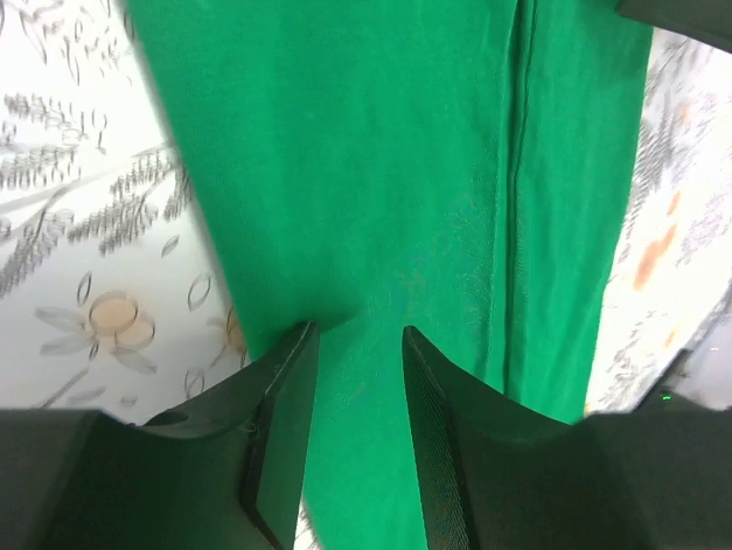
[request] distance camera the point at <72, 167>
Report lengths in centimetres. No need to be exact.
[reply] 9 cm
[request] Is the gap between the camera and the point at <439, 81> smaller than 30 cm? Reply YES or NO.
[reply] YES
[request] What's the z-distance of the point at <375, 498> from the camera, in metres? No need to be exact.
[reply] 0.22 m
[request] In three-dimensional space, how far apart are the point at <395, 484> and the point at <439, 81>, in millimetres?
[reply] 180 mm
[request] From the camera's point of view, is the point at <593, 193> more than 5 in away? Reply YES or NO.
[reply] YES
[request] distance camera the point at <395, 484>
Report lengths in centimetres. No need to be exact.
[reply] 22 cm
